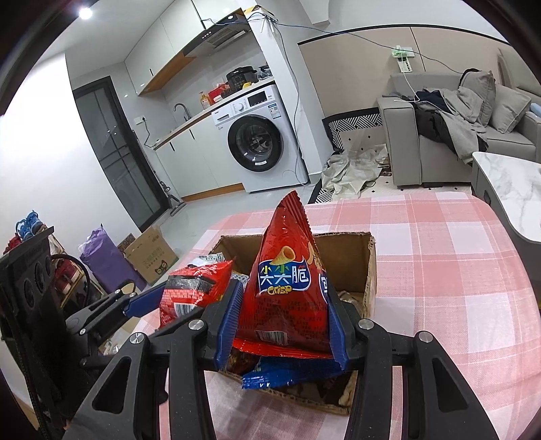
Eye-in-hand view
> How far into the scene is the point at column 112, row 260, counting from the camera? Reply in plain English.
It's about 113.9 cm away.
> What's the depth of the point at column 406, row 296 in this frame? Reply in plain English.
The camera is 23.3 cm from the point at column 406, row 296.
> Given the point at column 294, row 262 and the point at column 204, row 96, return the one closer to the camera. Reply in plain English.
The point at column 294, row 262 is nearer.
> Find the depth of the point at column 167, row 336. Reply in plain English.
Roughly 7.4 cm from the viewpoint.
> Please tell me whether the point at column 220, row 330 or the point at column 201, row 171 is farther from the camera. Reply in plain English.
The point at column 201, row 171, by depth.
